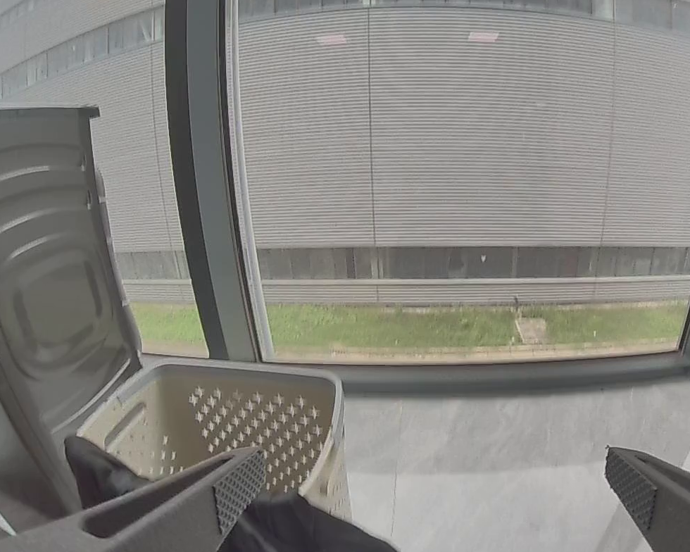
Could you figure out which of point (x=527, y=223) and point (x=352, y=369) is farther away?
[a] point (x=352, y=369)
[b] point (x=527, y=223)
Answer: [a] point (x=352, y=369)
Can you tell me which is farther away, point (x=126, y=488) or point (x=479, y=34)?
[a] point (x=479, y=34)
[b] point (x=126, y=488)
Answer: [a] point (x=479, y=34)
Going by depth from the camera, is point (x=555, y=348) the nearer one relative to point (x=578, y=220)?
[a] No
[b] Yes
Answer: [a] No
Need depth of point (x=240, y=53) from the camera.
[a] 0.474 m
[b] 0.886 m
[c] 1.658 m
[d] 3.100 m
Answer: [b] 0.886 m
